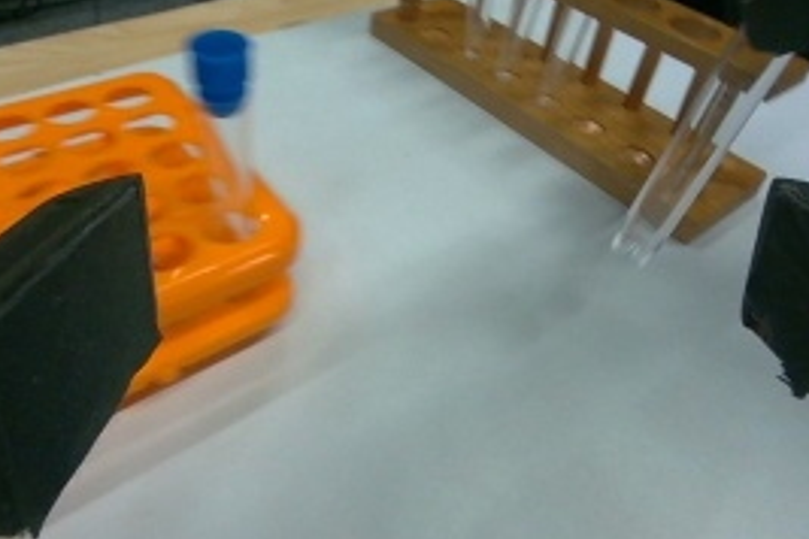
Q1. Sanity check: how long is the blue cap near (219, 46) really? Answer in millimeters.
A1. 22 millimeters.

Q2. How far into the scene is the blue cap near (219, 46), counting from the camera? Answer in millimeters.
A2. 169 millimeters.

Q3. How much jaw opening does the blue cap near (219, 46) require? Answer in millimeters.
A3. 13 millimeters.

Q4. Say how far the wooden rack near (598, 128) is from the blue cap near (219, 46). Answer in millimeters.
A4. 234 millimeters.

